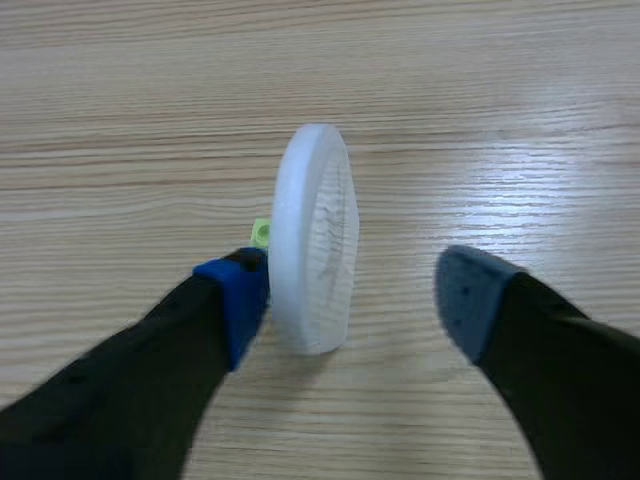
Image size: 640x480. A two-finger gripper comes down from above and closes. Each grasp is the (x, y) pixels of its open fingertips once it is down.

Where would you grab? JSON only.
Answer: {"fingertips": [[256, 242], [375, 246]]}

